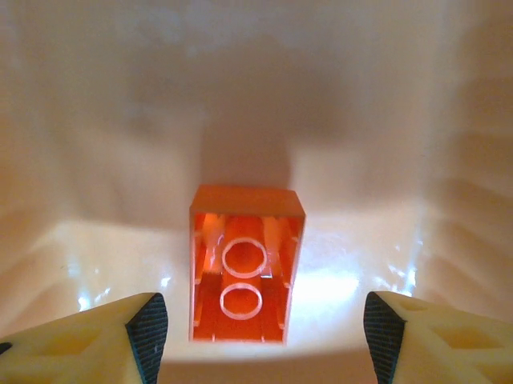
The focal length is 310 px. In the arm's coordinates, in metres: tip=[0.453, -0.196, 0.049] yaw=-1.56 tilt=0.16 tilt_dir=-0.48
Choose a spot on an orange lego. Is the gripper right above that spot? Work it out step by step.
Orange lego: pixel (246, 230)
Where the gripper would land: (263, 295)
Gap right in the picture ≈ -0.005 m
Gap up in the picture ≈ 0.023 m
Picture right, in the arm's axes = (cos(yaw), sin(yaw)) = (cos(-1.56), sin(-1.56)) = (0.011, -1.000)
Picture up, in the arm's axes = (-sin(yaw), cos(yaw)) = (1.000, 0.011)
Move = gap right × picture right + gap up × picture up = -0.005 × (0.011, -1.000) + 0.023 × (1.000, 0.011) = (0.023, 0.005) m
Goal = tip + move = (0.453, -0.196) + (0.023, 0.005) = (0.476, -0.191) m
Distance to move = √(0.023² + 0.005²) = 0.024 m
Lined up (within 0.02 m)? 0.024 ≥ 0.02, so no
